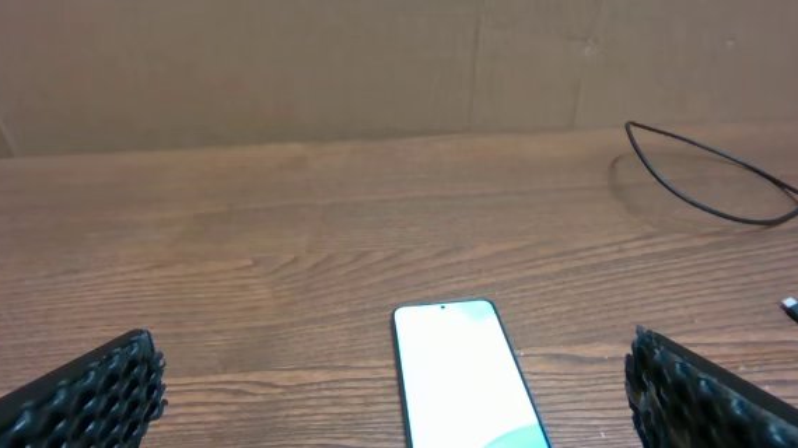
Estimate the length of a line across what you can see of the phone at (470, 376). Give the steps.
True size ≈ 7.5 cm
Endpoints: (401, 385), (520, 371)
Apparent size = √((520 − 401)² + (385 − 371)²) = 120 px
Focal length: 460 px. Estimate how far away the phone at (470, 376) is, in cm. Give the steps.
Depth = focal length × true size ÷ apparent size = 460 × 7.5 ÷ 120 = 28.8 cm
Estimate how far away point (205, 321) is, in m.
0.334
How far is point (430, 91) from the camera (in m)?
0.601
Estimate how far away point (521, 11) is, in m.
0.555
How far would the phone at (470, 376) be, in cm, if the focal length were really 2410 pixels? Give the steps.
Depth = focal length × true size ÷ apparent size = 2410 × 7.5 ÷ 120 = 150.6 cm
